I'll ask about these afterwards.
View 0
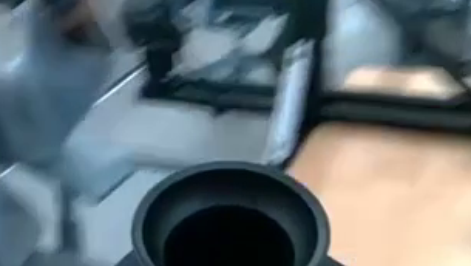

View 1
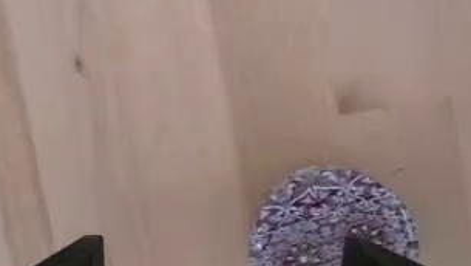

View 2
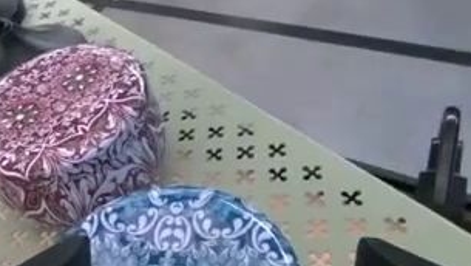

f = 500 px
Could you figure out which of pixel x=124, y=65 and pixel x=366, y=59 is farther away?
pixel x=366, y=59
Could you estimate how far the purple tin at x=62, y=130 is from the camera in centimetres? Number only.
14.4
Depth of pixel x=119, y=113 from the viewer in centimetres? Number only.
14.6
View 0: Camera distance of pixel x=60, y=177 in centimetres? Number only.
78.2
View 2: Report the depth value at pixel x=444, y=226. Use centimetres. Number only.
14.9
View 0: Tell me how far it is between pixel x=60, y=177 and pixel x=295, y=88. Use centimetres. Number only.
40.3
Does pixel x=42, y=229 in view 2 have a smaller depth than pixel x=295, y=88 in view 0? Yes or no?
Yes.
